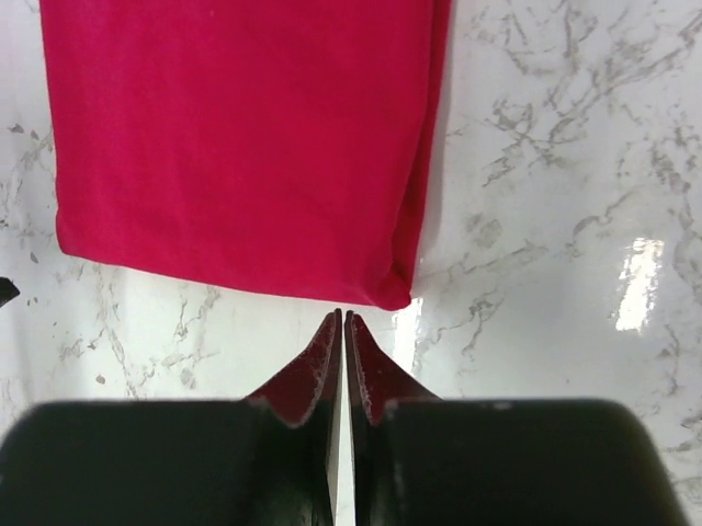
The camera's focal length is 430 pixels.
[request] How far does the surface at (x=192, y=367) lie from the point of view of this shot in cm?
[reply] 25.4
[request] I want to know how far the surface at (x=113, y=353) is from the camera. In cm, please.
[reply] 29.0
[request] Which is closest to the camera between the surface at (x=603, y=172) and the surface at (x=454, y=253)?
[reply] surface at (x=603, y=172)
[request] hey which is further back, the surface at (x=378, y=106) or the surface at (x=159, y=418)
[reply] surface at (x=378, y=106)
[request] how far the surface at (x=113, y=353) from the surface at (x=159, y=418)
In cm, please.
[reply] 29.8
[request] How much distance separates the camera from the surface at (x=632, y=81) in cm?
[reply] 13.2
